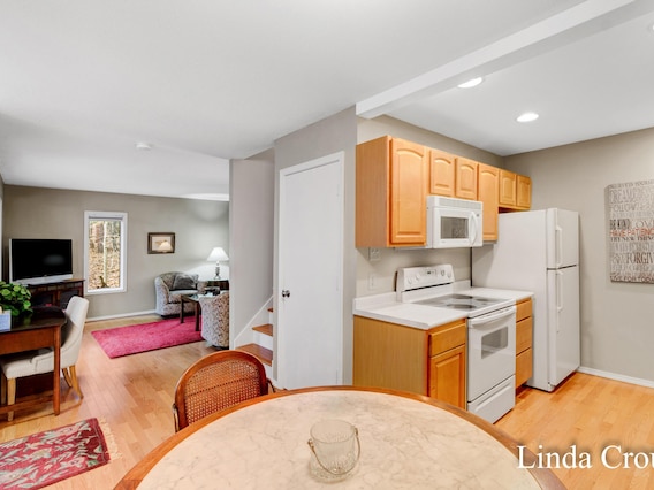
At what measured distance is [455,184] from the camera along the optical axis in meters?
2.90

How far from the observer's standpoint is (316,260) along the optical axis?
9.43ft

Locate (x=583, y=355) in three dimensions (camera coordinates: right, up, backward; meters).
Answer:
(2.59, -1.12, -3.62)

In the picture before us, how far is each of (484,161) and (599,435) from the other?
262 cm

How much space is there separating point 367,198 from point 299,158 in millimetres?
871

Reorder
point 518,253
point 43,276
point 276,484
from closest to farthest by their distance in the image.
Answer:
point 276,484, point 518,253, point 43,276

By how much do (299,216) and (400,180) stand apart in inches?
38.0

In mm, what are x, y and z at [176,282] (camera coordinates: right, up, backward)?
(-2893, -718, -6882)

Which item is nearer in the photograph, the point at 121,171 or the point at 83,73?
the point at 83,73

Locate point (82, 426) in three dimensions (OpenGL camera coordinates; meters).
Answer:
(-1.85, -1.37, -2.71)

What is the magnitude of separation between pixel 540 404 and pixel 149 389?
3487 mm

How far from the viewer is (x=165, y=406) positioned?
3.01 meters

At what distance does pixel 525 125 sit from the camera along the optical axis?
10.1 feet

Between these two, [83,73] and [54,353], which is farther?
[54,353]

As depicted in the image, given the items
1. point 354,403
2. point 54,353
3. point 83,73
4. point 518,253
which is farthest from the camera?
point 518,253

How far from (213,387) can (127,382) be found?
2.74 meters

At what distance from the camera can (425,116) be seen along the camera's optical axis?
111 inches

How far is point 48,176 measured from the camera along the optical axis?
510cm

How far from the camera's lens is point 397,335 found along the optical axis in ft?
7.56

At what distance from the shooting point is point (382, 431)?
1.11 meters

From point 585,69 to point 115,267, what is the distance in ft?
24.3

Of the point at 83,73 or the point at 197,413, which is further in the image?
the point at 83,73

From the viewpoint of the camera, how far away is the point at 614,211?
340 centimetres
